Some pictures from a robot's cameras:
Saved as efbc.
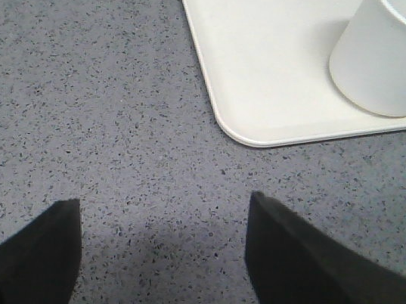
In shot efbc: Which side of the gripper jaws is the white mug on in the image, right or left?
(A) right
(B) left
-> (A)
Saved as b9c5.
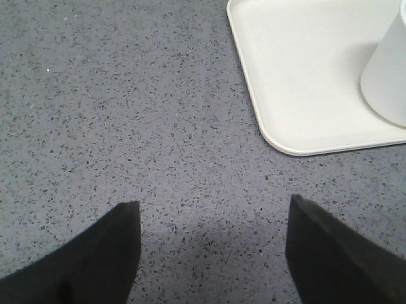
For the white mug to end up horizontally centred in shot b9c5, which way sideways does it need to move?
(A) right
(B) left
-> (B)
